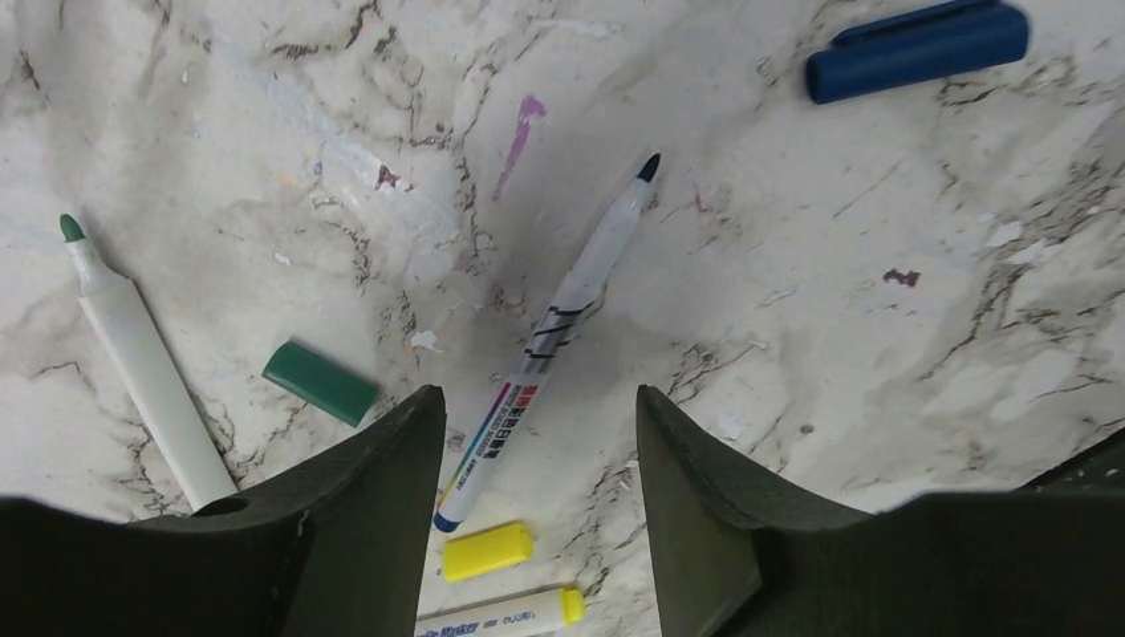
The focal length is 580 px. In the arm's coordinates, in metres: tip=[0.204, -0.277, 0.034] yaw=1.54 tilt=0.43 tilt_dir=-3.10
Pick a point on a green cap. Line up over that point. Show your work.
Green cap: pixel (311, 377)
Where the gripper would land: (542, 376)
Gap right in the image ~ -0.067 m
Gap up in the image ~ -0.003 m
Image right, in the arm's axes = (cos(yaw), sin(yaw)) = (cos(1.54), sin(1.54)) = (0.031, 1.000)
Image up, in the arm's axes = (-sin(yaw), cos(yaw)) = (-1.000, 0.031)
Move = gap right * image right + gap up * image up = -0.067 * (0.031, 1.000) + (-0.003) * (-1.000, 0.031) = (0.001, -0.067) m
Target = tip + move = (0.204, -0.277) + (0.001, -0.067) = (0.205, -0.344) m
Distance to move = sqrt(0.001**2 + (-0.067)**2) = 0.067 m
Lined up already (within 0.02 m)? 0.067 >= 0.02, so no
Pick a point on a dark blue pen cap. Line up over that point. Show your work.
Dark blue pen cap: pixel (962, 36)
Where the gripper would land: (542, 376)
Gap right in the image ~ 0.087 m
Gap up in the image ~ 0.084 m
Image right, in the arm's axes = (cos(yaw), sin(yaw)) = (cos(1.54), sin(1.54)) = (0.031, 1.000)
Image up, in the arm's axes = (-sin(yaw), cos(yaw)) = (-1.000, 0.031)
Move = gap right * image right + gap up * image up = 0.087 * (0.031, 1.000) + 0.084 * (-1.000, 0.031) = (-0.081, 0.090) m
Target = tip + move = (0.204, -0.277) + (-0.081, 0.090) = (0.123, -0.187) m
Distance to move = sqrt((-0.081)**2 + 0.090**2) = 0.121 m
Lined up already (within 0.02 m)? 0.121 >= 0.02, so no
